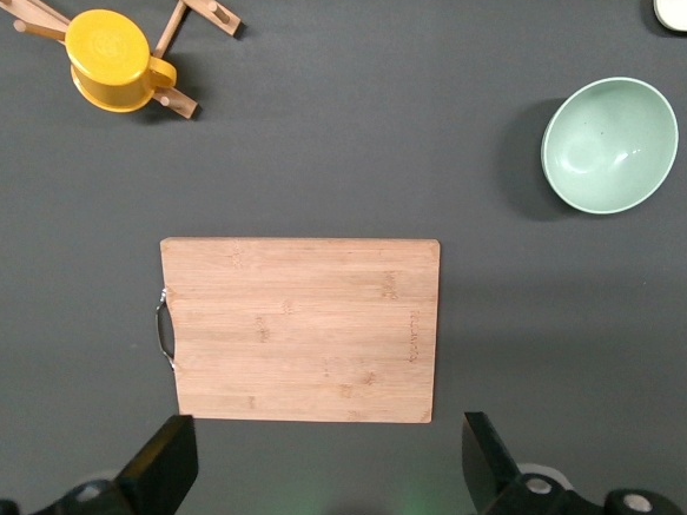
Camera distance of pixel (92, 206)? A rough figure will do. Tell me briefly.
56 centimeters from the camera.

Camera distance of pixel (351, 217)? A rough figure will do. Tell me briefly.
54 centimeters from the camera.

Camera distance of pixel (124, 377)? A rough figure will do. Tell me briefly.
60 centimeters from the camera.

